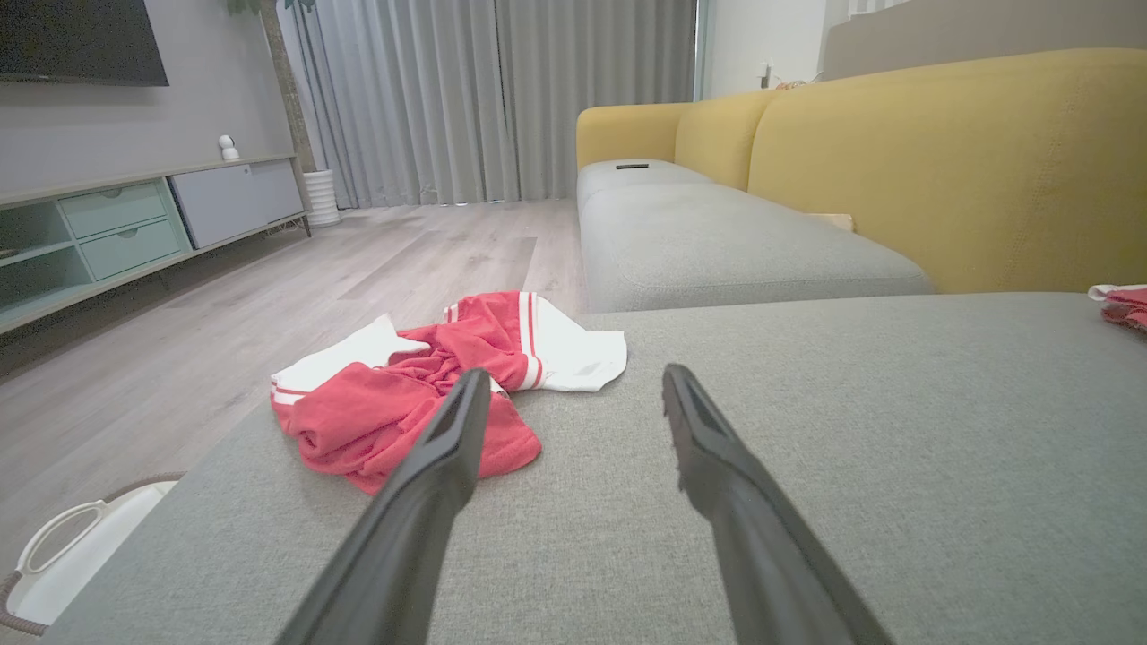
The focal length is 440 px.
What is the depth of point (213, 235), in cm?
202.4
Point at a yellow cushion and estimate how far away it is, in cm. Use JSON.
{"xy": [719, 119], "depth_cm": 193.2}
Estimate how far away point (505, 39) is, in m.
3.339
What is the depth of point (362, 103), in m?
3.528
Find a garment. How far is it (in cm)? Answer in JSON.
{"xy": [360, 395], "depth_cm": 27.4}
